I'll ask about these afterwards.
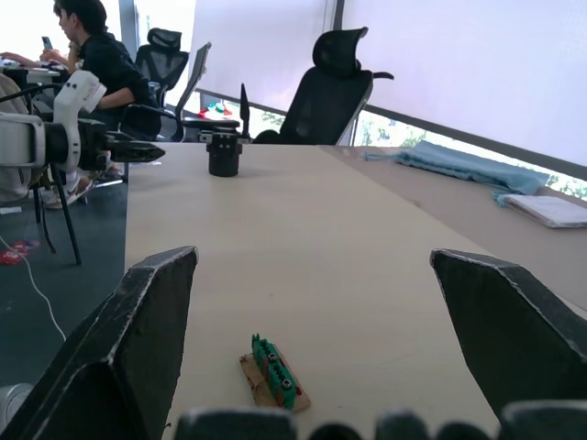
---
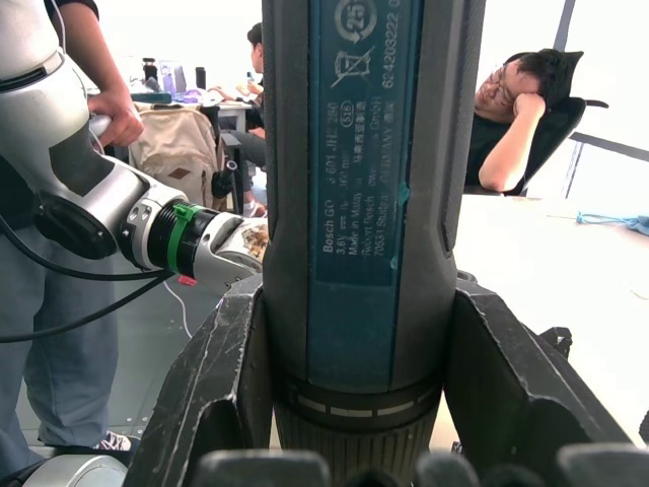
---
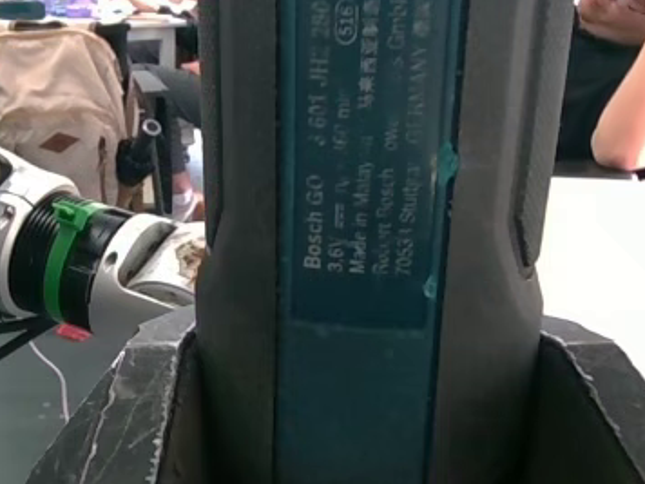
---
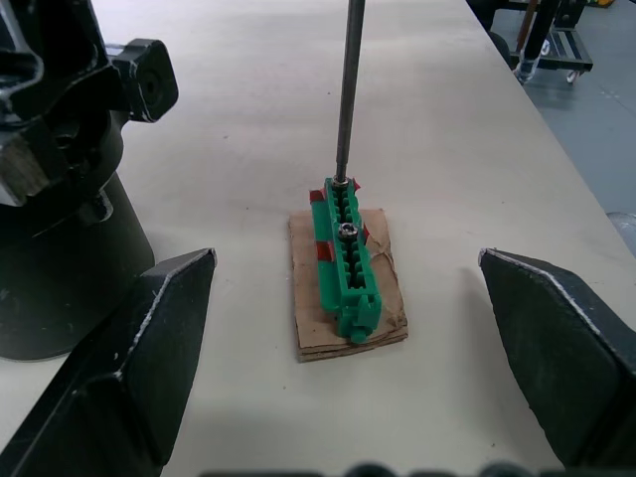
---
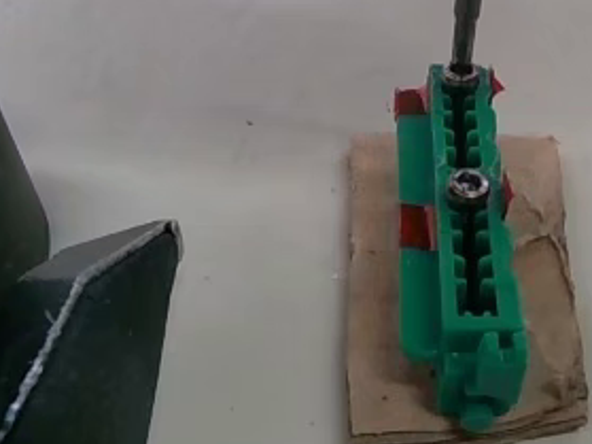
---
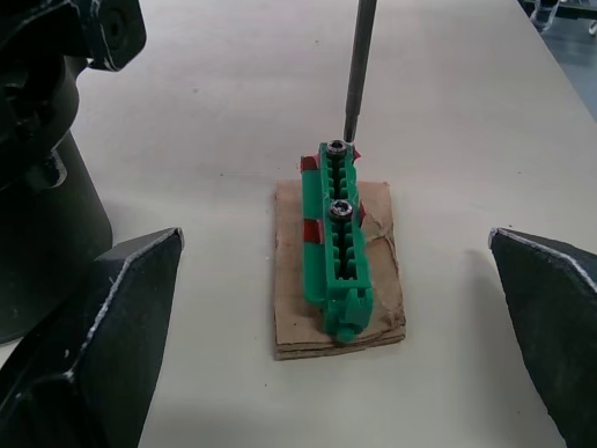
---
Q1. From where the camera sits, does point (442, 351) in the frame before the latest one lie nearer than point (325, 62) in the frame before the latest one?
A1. Yes.

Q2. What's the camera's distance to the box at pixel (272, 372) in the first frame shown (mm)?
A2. 213

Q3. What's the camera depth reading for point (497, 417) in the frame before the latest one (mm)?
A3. 88

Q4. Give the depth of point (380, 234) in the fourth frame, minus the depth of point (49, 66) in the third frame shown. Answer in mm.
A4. -1090

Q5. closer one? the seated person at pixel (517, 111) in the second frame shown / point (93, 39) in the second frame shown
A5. point (93, 39) in the second frame shown

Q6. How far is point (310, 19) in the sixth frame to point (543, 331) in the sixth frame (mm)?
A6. 159

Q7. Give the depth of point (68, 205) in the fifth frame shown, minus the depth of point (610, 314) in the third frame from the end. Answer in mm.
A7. 53

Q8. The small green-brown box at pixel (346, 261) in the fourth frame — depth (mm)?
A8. 94

